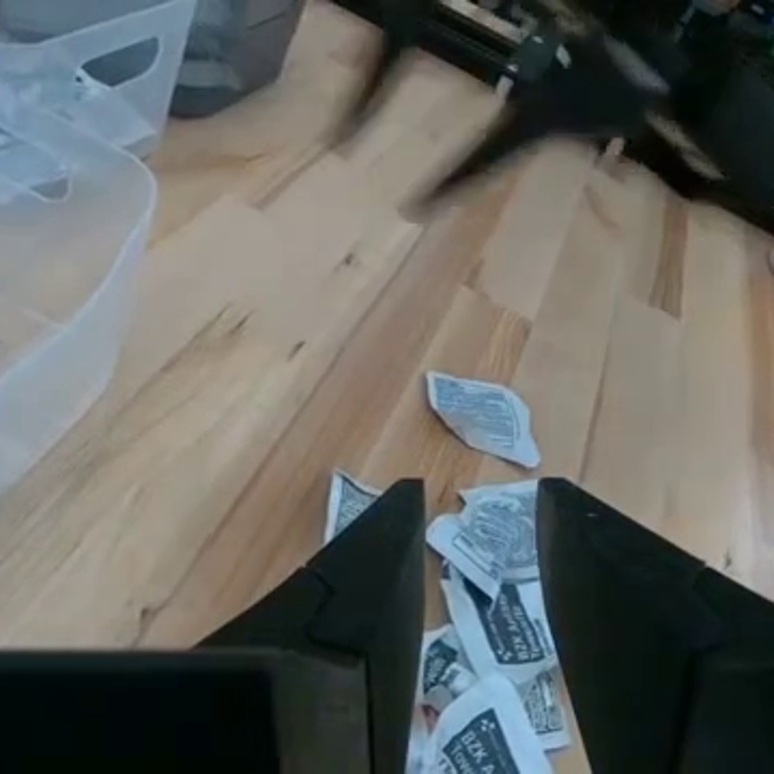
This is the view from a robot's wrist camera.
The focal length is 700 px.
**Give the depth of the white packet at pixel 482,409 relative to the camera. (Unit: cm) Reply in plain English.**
The white packet at pixel 482,409 appears at a camera distance of 31.3 centimetres.

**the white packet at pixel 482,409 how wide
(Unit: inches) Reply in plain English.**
To fit around the white packet at pixel 482,409, the fingers should spread 1.9 inches.

